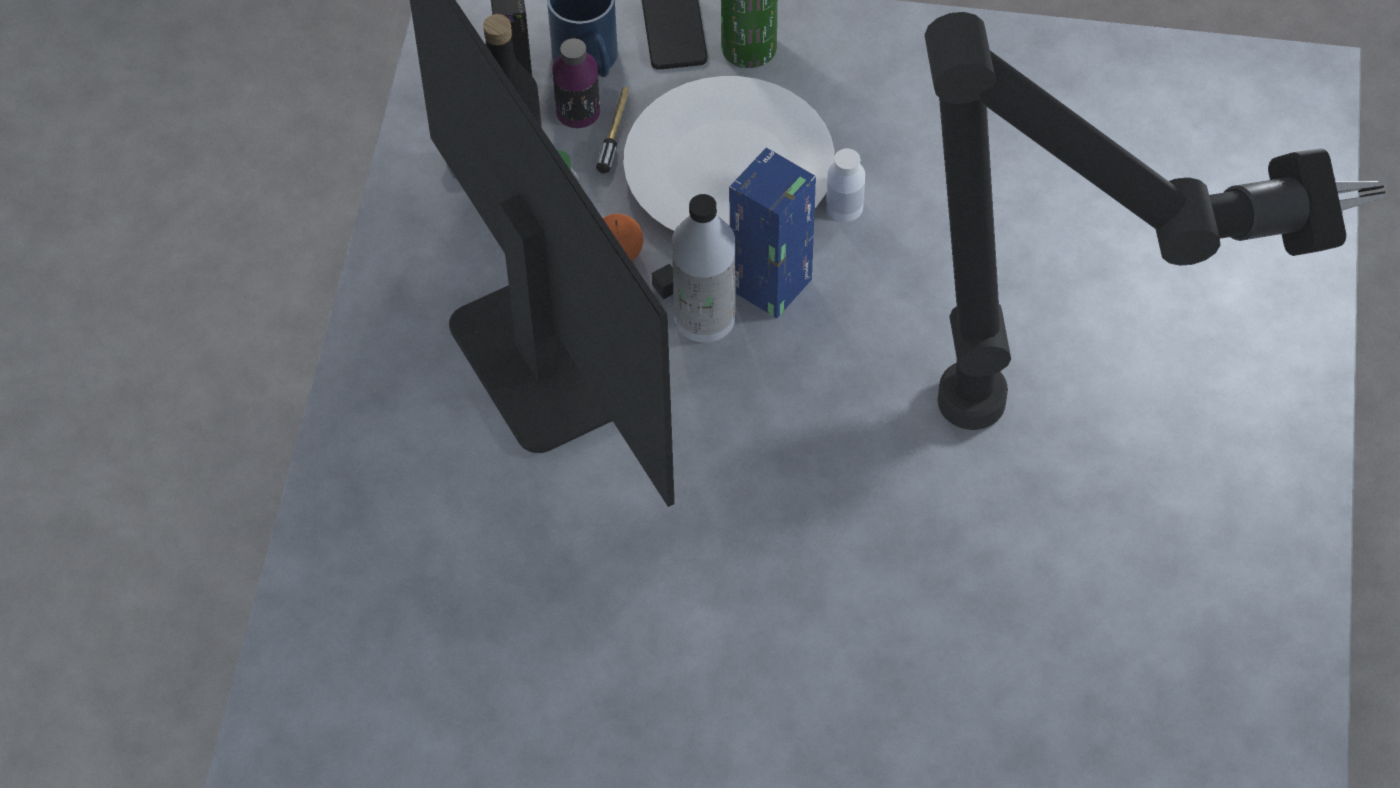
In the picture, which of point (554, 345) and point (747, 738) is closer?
point (747, 738)

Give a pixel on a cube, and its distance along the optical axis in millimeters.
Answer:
(663, 281), 3120 millimeters

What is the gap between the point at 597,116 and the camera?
328.0 centimetres

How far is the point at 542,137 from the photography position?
2.70 metres

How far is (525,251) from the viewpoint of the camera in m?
2.86

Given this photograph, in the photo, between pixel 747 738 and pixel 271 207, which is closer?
pixel 747 738

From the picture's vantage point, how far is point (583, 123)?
3269 mm

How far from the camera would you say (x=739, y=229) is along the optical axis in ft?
9.94

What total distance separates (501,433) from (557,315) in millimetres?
166

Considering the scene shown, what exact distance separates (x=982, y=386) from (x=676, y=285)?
0.36 meters

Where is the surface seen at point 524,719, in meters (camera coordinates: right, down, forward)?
(-0.184, 0.340, 2.845)

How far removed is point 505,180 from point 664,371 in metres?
0.36

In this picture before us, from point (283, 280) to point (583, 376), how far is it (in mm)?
1195

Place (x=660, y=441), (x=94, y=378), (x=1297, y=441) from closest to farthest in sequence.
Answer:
(x=660, y=441) < (x=1297, y=441) < (x=94, y=378)

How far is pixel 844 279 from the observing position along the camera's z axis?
3.15 metres

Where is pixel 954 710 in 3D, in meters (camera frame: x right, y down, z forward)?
(0.266, 0.331, 2.845)

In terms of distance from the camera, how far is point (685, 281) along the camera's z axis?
301.4 cm

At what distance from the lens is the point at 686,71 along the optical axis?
3.32m
